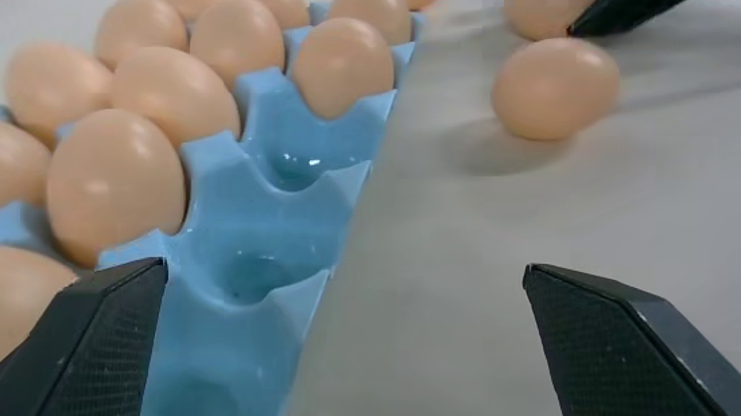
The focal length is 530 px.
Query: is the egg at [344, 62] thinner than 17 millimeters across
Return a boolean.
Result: false
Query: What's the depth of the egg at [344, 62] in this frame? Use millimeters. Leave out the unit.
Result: 209
